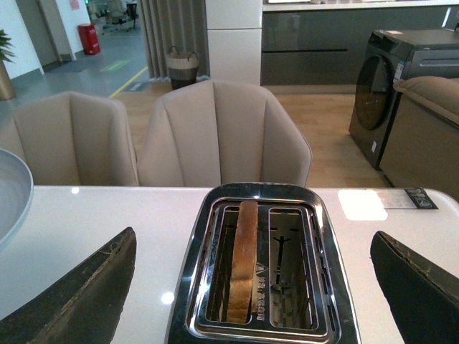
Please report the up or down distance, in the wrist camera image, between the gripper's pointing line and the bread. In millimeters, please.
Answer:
down by 111 mm
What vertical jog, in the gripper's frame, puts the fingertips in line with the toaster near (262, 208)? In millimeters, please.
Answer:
down by 136 mm
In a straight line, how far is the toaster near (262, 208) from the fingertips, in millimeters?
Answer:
244 mm
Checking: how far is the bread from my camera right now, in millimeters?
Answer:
240 mm
